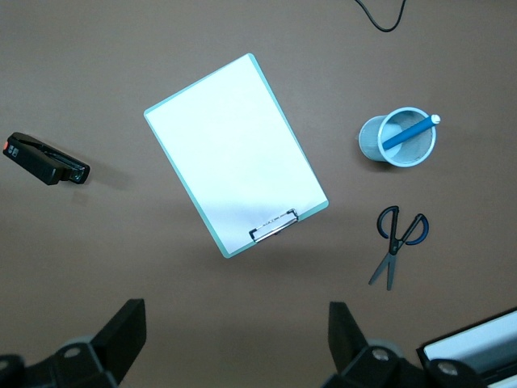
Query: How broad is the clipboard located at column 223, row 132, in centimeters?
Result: 22.1 centimeters
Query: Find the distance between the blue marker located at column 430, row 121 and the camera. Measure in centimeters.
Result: 45.4 centimeters
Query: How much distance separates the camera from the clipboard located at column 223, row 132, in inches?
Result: 22.2 inches
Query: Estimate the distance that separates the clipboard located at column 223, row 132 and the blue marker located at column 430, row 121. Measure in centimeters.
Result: 33.4 centimeters
